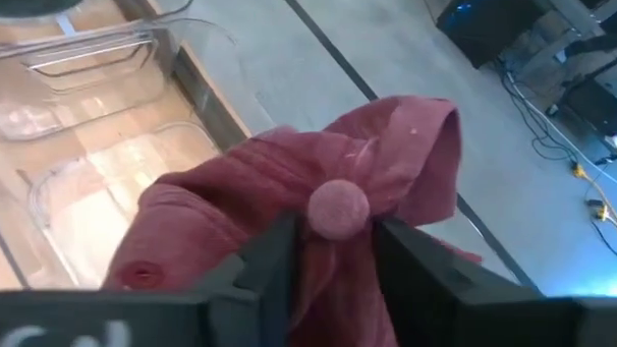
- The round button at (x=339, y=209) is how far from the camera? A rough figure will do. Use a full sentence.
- The depth of the round button at (x=339, y=209) is 4 inches.
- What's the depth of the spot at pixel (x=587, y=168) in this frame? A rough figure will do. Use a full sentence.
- The estimated depth of the spot at pixel (x=587, y=168) from the camera is 99 inches.
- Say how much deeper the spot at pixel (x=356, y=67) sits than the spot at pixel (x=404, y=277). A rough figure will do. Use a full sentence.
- Along the optical axis, the spot at pixel (x=356, y=67) is offset behind the spot at pixel (x=404, y=277) by 71 inches.
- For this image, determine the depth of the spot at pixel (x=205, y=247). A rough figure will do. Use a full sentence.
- Seen from the camera, the spot at pixel (x=205, y=247) lies at a depth of 4 inches.
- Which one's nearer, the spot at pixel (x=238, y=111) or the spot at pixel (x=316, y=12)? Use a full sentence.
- From the camera's viewpoint, the closer of the spot at pixel (x=238, y=111) and the spot at pixel (x=316, y=12) is the spot at pixel (x=238, y=111).
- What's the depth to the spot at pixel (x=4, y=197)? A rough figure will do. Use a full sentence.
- The spot at pixel (x=4, y=197) lies at roughly 9 inches from the camera.
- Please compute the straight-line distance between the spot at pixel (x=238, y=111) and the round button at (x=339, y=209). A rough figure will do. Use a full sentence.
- The direct distance between the spot at pixel (x=238, y=111) and the round button at (x=339, y=209) works out to 9 inches.
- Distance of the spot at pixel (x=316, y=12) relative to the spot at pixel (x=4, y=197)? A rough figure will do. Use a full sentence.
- The real-world distance between the spot at pixel (x=4, y=197) and the spot at pixel (x=316, y=12) is approximately 78 inches.
